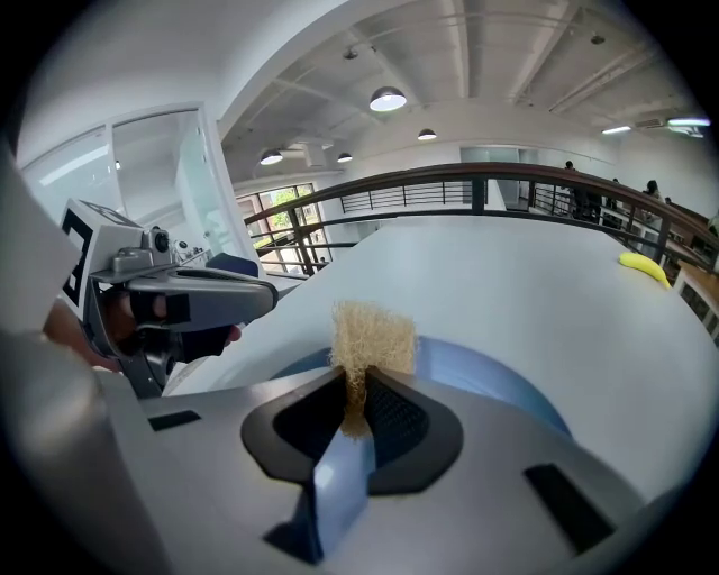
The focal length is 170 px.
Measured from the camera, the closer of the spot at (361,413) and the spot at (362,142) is the spot at (361,413).
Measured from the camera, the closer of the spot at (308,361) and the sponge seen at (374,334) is the sponge seen at (374,334).
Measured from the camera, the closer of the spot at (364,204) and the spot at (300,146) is the spot at (300,146).
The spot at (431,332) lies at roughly 19.2 centimetres from the camera.
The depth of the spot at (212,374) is 17.7 centimetres.
